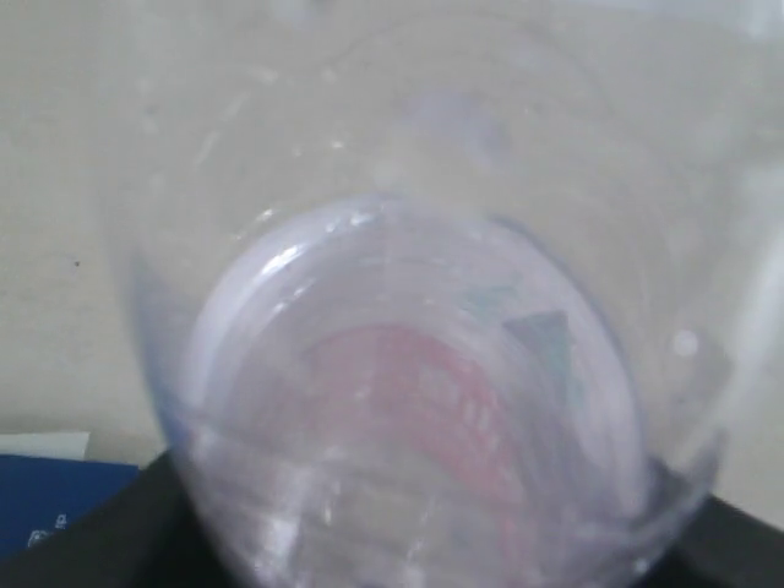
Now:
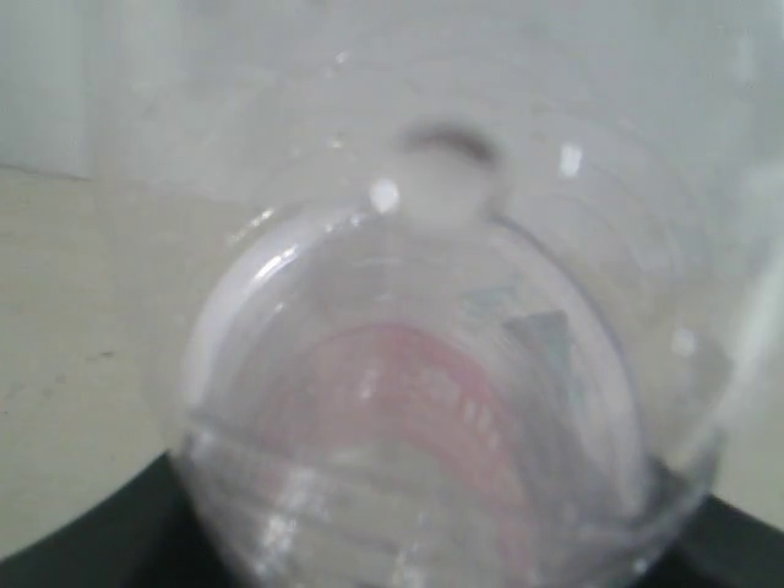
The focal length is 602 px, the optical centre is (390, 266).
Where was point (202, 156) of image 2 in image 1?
out of view
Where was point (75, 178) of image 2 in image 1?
out of view
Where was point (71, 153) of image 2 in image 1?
out of view
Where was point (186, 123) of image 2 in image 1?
out of view
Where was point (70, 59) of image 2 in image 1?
out of view
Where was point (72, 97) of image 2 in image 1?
out of view
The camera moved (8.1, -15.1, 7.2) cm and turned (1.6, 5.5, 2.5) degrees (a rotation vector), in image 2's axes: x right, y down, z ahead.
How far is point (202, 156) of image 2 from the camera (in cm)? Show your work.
Match in image 1: out of view, so can't triangulate
Estimated depth ≈ 33.8 cm
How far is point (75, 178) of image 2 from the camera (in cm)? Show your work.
Match in image 1: out of view, so can't triangulate
Estimated depth ≈ 37.9 cm
